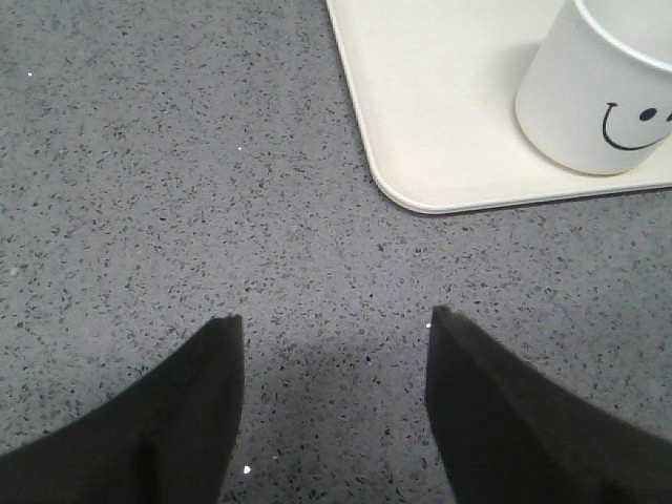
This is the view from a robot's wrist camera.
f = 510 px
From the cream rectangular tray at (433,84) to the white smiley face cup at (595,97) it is 0.10 m.
